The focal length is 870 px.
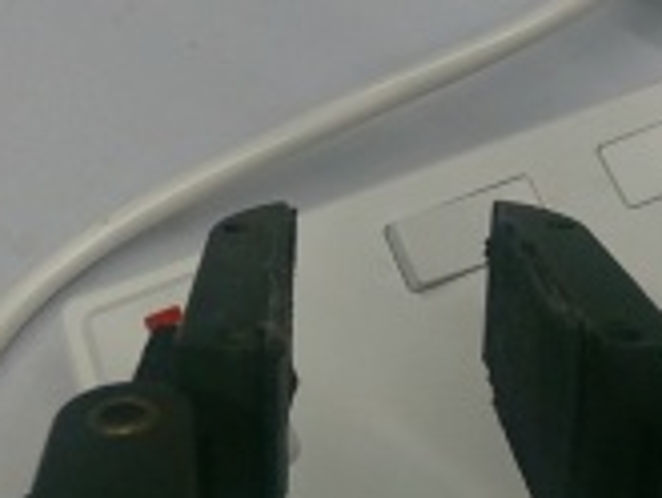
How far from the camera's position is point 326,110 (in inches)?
7.02

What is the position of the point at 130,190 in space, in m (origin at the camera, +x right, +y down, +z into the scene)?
(-0.045, -0.013, 0.194)

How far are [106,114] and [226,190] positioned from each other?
3.5 cm

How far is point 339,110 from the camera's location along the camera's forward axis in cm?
17.8

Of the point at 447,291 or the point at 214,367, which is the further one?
the point at 447,291

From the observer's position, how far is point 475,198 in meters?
0.164

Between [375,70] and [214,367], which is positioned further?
[375,70]

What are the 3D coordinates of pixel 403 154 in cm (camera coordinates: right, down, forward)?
(1.6, -2.1, 19.5)

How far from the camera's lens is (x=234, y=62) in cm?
20.4

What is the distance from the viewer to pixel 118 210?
0.186m

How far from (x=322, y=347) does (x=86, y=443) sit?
8.9 centimetres

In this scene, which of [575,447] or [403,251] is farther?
[403,251]

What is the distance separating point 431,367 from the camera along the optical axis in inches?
6.09

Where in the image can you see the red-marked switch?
(162, 315)

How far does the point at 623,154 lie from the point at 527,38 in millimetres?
33

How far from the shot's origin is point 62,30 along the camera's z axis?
0.208 metres

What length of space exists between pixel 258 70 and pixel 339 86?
0.019m

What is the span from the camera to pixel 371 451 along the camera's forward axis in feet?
0.493
